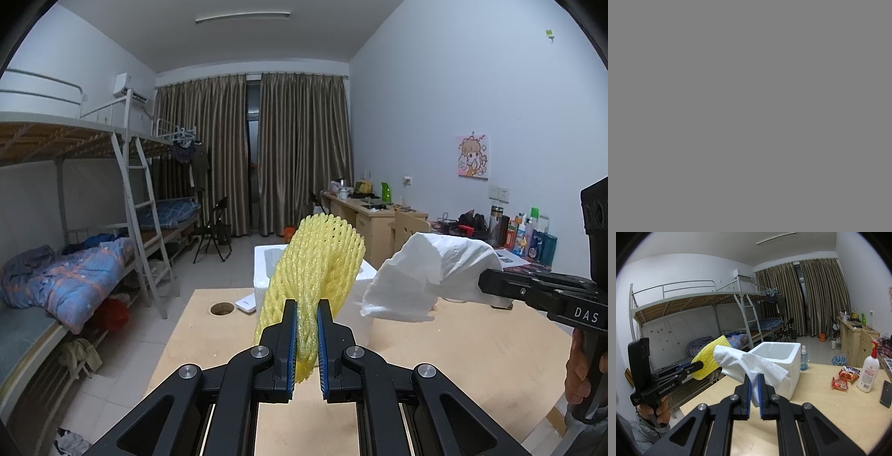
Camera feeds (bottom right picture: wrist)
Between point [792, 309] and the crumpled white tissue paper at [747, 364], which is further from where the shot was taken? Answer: point [792, 309]
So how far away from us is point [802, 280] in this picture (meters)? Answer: 2.810 meters
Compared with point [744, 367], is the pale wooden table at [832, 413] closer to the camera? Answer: no
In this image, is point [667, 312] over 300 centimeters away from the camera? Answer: no
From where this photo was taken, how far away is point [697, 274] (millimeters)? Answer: 1880 millimeters
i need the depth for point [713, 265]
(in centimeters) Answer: 216.9 centimeters
